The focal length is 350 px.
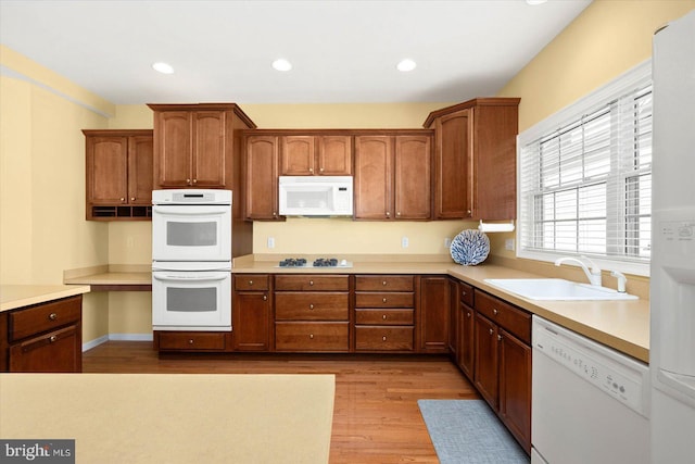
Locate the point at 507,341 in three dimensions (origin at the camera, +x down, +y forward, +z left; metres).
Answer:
(0.64, 2.04, -0.94)

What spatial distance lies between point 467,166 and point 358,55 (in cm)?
136

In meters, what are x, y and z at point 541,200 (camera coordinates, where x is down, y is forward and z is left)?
(-0.26, 2.87, -1.60)

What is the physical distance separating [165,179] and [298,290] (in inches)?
64.4

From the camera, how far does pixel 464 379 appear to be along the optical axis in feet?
9.55

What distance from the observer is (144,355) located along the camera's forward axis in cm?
346

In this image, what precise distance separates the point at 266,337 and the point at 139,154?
229cm

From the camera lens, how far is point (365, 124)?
3867 mm

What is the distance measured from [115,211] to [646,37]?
4.44 metres

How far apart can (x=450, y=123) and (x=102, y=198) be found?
360 cm

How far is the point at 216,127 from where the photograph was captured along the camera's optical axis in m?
3.28

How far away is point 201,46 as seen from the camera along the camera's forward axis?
2.70 m

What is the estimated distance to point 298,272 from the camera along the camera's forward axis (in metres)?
3.29

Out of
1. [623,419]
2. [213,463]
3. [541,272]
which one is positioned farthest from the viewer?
[541,272]

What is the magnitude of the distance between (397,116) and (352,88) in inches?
26.0

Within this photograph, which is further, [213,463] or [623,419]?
[623,419]

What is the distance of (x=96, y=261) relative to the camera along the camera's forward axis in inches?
147

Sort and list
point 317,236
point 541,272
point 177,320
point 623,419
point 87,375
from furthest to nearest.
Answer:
point 317,236
point 177,320
point 541,272
point 623,419
point 87,375

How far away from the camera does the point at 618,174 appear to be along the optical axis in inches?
77.4

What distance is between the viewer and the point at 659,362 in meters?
0.86

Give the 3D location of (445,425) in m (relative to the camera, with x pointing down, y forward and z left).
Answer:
(1.24, 2.23, -0.63)

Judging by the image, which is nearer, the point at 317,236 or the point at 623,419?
the point at 623,419

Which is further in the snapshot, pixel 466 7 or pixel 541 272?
pixel 541 272
